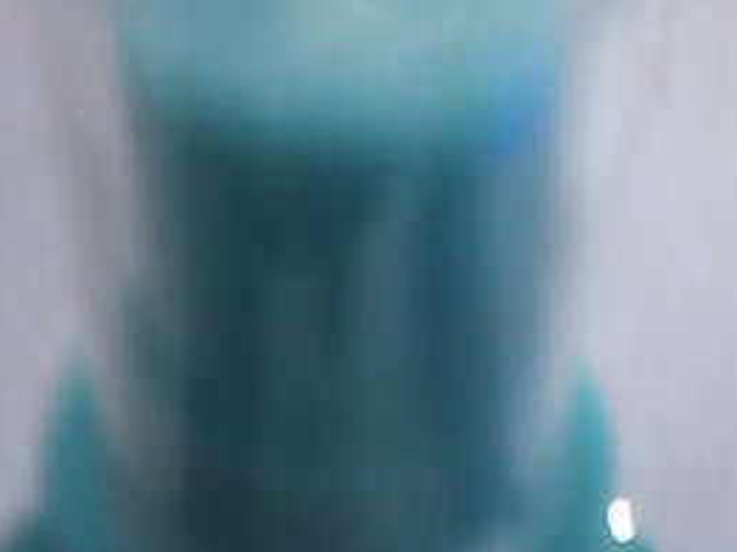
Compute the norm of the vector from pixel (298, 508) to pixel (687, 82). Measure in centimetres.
11.7
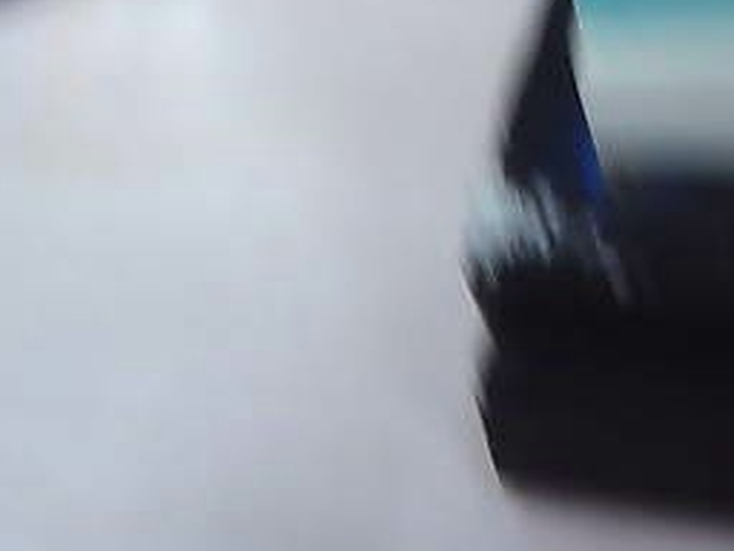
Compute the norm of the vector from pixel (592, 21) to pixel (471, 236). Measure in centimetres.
4.1
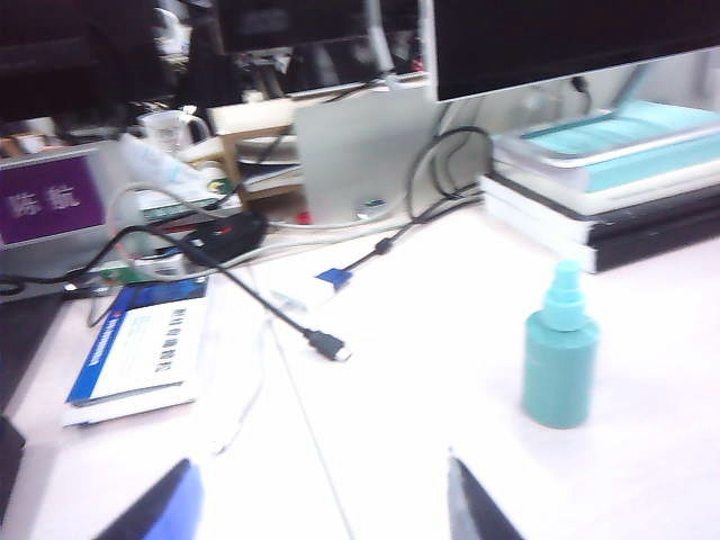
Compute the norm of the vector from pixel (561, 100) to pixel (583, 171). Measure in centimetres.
18.9
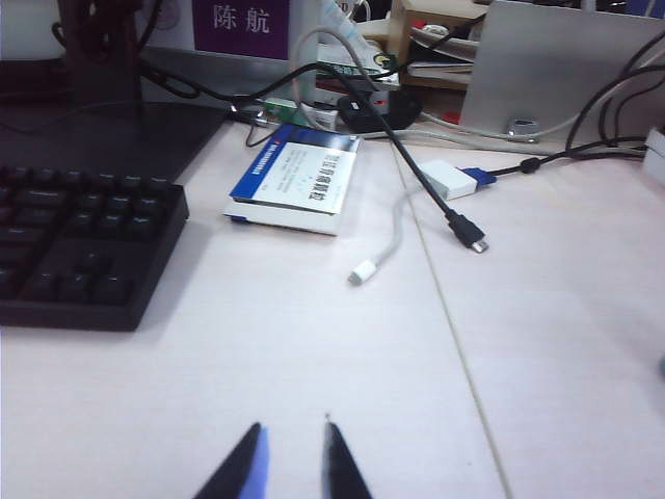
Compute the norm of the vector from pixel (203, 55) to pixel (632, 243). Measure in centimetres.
50.2
